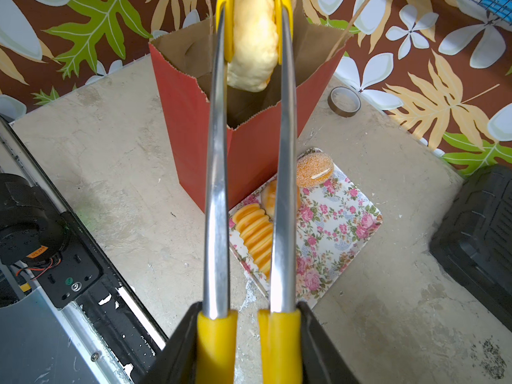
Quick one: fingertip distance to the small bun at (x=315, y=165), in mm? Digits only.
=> 376
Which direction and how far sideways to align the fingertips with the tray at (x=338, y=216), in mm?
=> right: 190
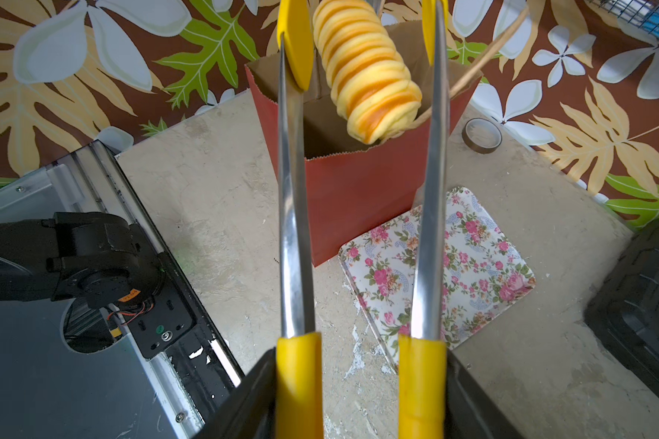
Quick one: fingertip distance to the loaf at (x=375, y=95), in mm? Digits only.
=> 146
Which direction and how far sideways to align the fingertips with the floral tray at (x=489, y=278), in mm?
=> right: 233
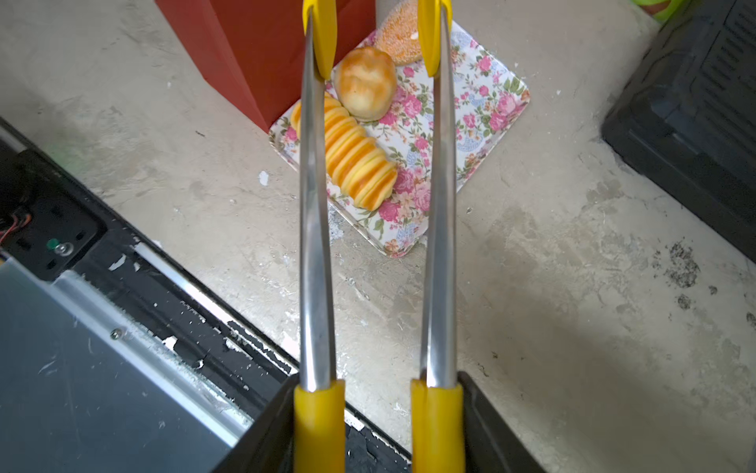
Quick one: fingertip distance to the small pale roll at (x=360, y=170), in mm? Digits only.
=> 224
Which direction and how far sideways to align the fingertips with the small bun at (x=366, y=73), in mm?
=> left: 14
